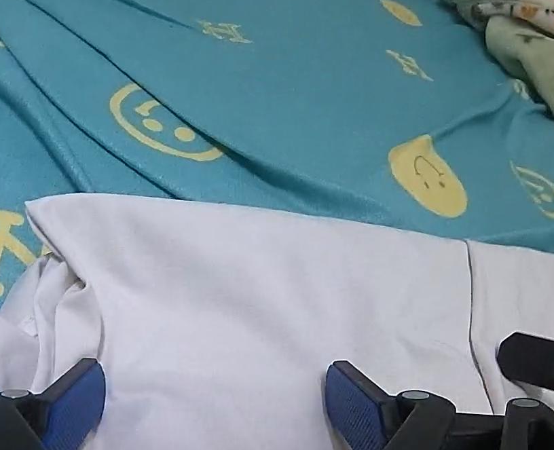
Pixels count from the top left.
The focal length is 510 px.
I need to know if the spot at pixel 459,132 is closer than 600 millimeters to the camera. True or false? True.
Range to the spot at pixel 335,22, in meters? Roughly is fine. 0.51 meters.
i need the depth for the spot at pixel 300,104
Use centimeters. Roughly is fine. 35 centimeters.
